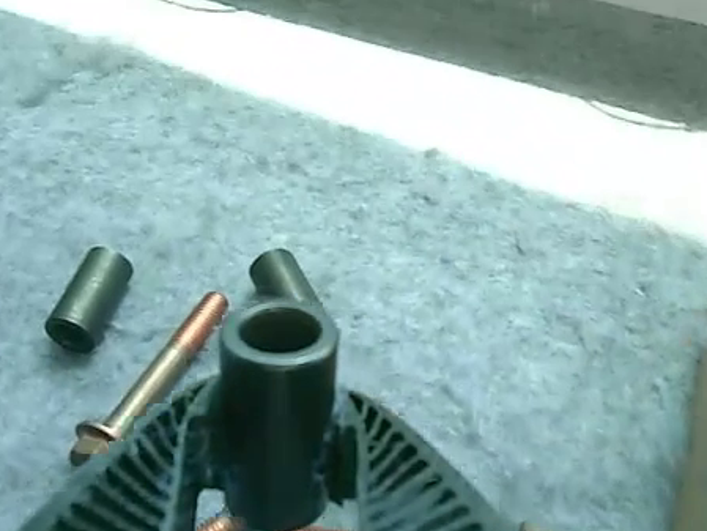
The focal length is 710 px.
I want to know how far the spot at x=169, y=435 is from the camera. Use cm. A rough figure will do. Just the number. 11
Does the gap between the lens and the spot at x=238, y=125 exceed 10 cm? Answer yes or no. Yes
Find the depth of the black sleeve @ x=274, y=360. Use cm. A rough figure will do. Just the number. 10
From where this photo was taken, how far away is the spot at x=92, y=240? Use cm. A rough figure will do. Just the number. 27
